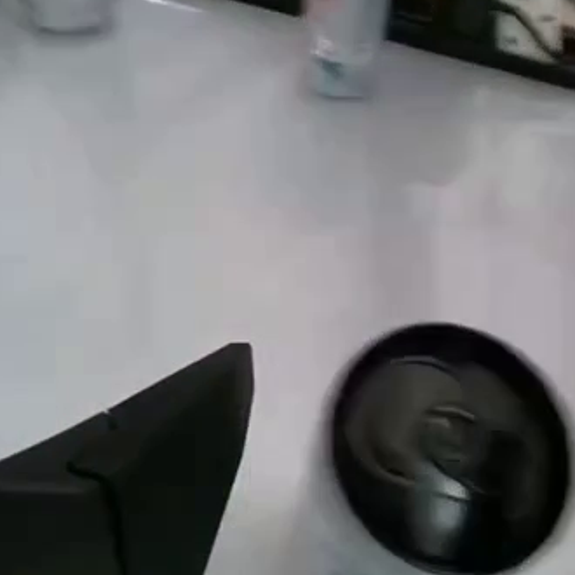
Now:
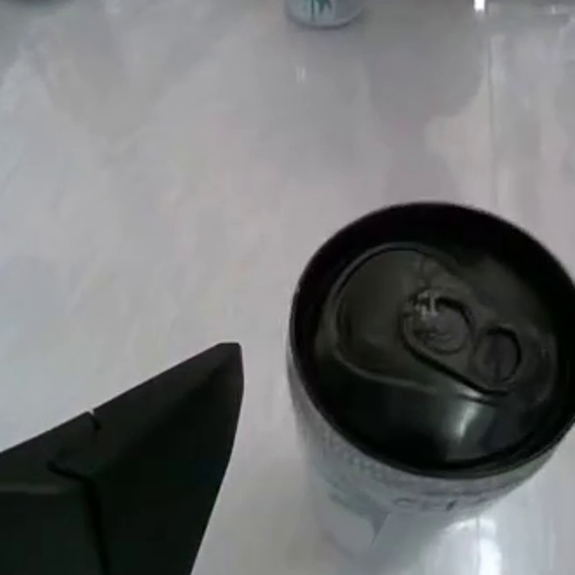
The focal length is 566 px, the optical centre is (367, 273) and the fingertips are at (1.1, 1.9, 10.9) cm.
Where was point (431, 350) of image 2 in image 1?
[443, 459]
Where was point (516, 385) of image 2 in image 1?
[514, 490]
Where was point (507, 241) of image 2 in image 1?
[506, 364]
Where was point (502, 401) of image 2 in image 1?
[502, 504]
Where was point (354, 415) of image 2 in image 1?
[378, 514]
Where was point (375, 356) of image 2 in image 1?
[395, 459]
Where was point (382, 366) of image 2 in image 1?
[401, 469]
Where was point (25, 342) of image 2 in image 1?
[7, 359]
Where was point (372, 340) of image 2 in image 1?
[393, 445]
